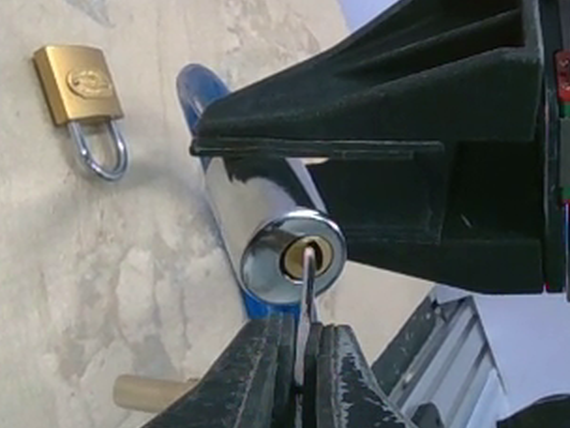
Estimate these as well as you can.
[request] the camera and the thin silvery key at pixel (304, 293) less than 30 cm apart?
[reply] yes
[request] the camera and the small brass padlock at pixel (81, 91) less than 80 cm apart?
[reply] yes
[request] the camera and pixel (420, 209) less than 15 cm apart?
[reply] no
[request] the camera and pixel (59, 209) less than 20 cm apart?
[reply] no
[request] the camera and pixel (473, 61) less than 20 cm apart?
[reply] yes
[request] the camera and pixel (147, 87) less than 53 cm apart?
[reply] yes
